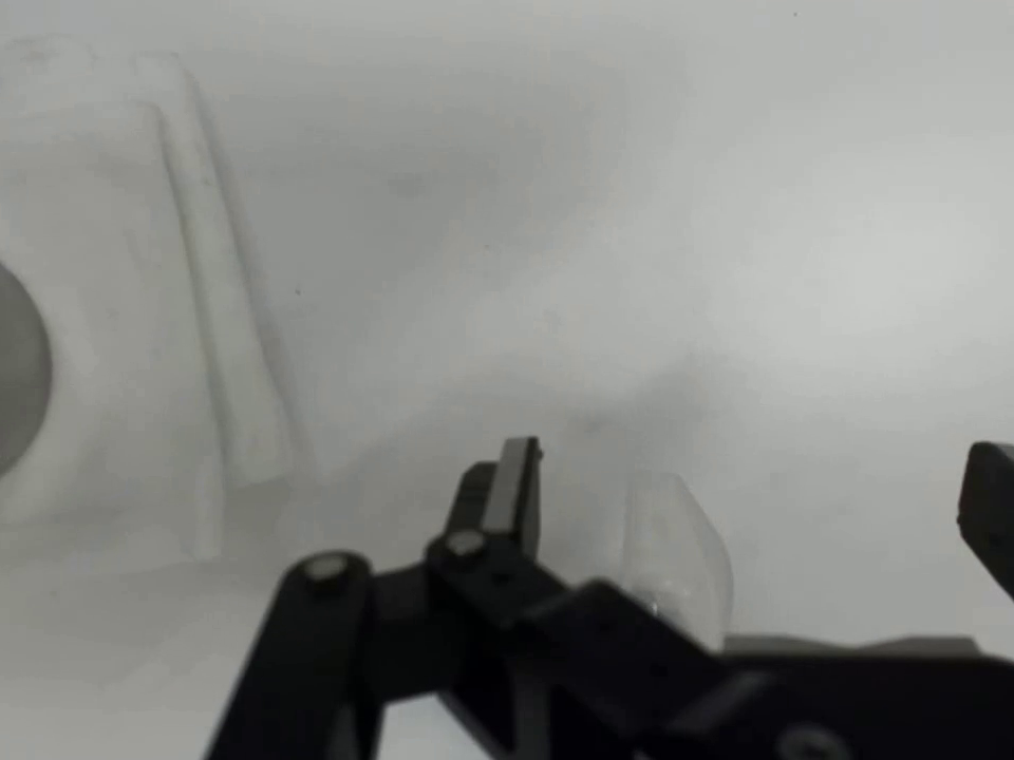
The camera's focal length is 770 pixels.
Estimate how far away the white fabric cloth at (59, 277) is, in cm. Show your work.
Physical span ≈ 14.8 cm
Edge pixels: (47, 115), (83, 573)
Apparent span = √((83 − 47)² + (573 − 115)²) = 459 px
Depth = focal length × physical span ÷ apparent span = 770 × 14.8 ÷ 459 = 24.8 cm
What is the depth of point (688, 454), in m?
0.267
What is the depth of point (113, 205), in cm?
24.7
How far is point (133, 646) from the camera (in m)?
0.263
